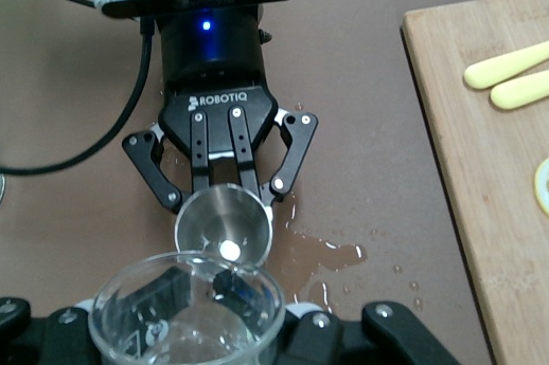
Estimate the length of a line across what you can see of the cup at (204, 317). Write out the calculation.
True size ≈ 4.9 cm
Edge pixels: (89, 317), (283, 317)
Apparent size = 283 − 89 = 194 px
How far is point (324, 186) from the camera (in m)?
0.35
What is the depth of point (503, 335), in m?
0.26
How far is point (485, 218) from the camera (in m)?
0.29
